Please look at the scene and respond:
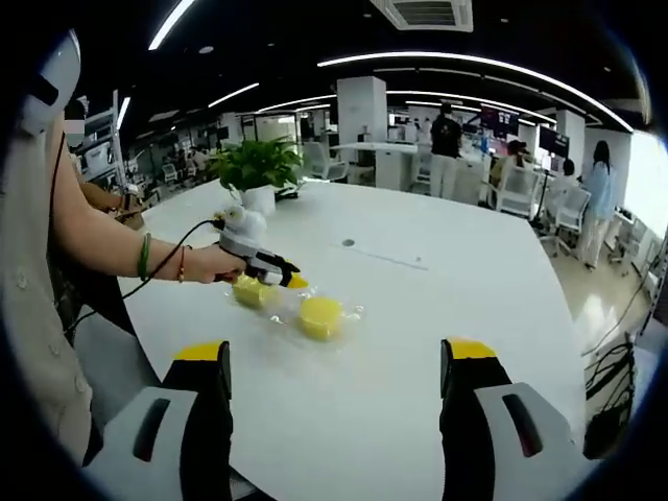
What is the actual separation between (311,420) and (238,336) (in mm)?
216

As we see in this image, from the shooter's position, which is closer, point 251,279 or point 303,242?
point 251,279

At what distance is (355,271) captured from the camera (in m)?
0.537

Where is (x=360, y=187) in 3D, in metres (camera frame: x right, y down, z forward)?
(0.137, -0.323, 1.174)

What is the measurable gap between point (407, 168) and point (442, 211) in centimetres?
255.2

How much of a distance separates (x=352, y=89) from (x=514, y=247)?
5685 millimetres

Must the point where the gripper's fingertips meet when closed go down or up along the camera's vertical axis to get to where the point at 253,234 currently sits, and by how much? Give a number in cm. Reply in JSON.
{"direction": "up", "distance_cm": 7.4}

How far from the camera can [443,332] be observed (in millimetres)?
356

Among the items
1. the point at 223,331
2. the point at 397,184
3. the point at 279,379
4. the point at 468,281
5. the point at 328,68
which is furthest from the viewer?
the point at 328,68

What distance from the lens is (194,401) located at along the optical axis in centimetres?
5.2

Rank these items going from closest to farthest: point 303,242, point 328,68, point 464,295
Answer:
point 464,295 → point 303,242 → point 328,68

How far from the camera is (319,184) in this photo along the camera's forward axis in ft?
4.207

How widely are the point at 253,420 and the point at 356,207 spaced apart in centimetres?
83.1

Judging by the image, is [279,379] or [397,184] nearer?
[279,379]

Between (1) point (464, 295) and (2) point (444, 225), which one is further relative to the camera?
(2) point (444, 225)

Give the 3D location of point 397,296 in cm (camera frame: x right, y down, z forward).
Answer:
(13.2, 10.9, 45.2)

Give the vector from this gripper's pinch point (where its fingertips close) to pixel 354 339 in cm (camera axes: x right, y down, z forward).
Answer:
(2.2, 11.1, 23.8)

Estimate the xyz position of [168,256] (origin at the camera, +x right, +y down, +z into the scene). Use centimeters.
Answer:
(-25.7, 1.5, 26.8)

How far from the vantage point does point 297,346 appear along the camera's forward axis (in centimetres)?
35.8

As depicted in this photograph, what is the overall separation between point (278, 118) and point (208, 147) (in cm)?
209.9

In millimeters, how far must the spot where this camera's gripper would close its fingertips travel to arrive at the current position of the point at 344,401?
220

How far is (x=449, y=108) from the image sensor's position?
2117 mm

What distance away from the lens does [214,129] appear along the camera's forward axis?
4824 millimetres

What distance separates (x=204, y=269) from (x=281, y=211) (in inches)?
25.33

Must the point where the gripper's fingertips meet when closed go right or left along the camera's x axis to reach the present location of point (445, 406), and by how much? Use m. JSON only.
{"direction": "right", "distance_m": 0.036}

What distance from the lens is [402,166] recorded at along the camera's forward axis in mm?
2976

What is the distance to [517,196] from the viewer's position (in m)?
1.731
